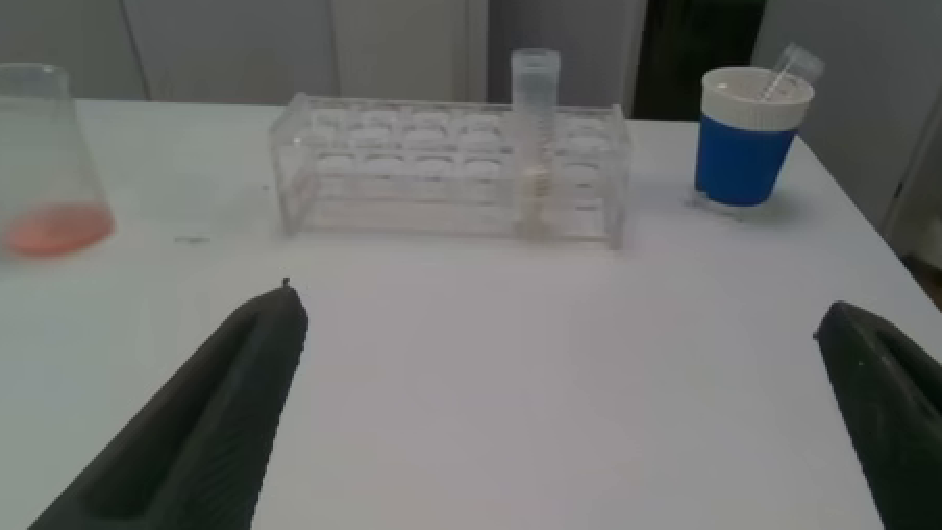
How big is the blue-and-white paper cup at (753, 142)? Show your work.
Real size ≈ 10.3 cm
Edges: (749, 205), (759, 68)
Apparent size = √((759 − 749)² + (205 − 68)²) = 137 px
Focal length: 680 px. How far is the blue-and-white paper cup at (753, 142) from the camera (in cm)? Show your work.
Distance from the camera = focal length × real size ÷ apparent size = 680 × 10.3 ÷ 137 = 51.1 cm
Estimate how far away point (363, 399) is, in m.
0.35
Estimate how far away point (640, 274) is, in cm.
45.1
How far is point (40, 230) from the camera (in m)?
0.44
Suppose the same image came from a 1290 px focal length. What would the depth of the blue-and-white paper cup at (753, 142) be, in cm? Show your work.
Distance from the camera = focal length × real size ÷ apparent size = 1290 × 10.3 ÷ 137 = 97.0 cm
